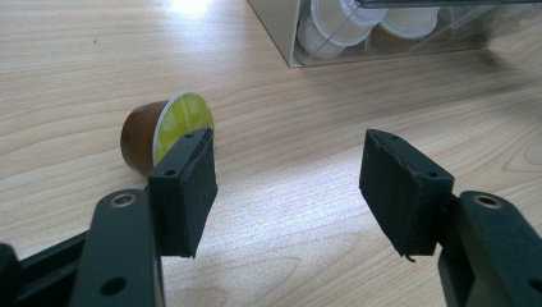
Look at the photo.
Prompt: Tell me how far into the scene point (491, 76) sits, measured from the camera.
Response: 11.3 in.

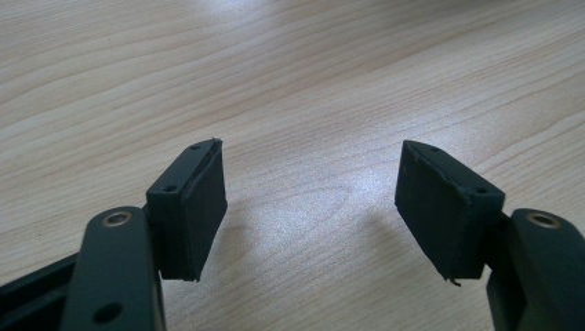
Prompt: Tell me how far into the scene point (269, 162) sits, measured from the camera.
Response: 5.0 in.

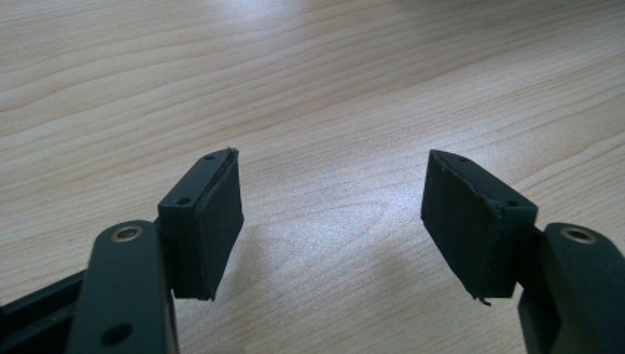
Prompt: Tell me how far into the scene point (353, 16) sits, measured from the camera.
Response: 7.4 in.

